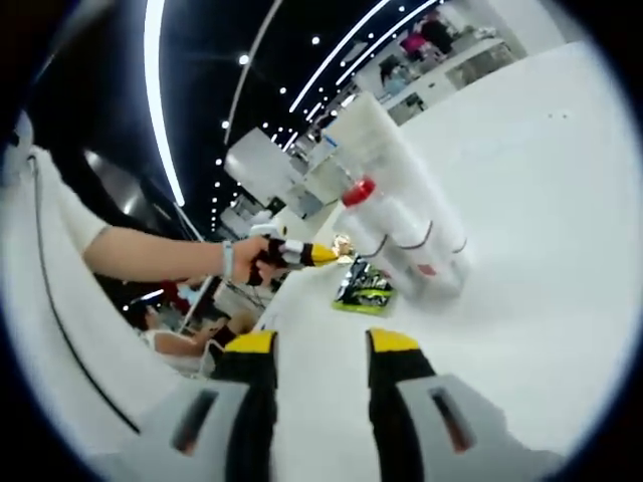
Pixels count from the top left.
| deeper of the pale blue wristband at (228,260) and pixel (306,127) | Pixel (306,127) |
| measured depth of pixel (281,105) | 423.3 centimeters |
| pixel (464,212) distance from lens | 22.6 centimeters |
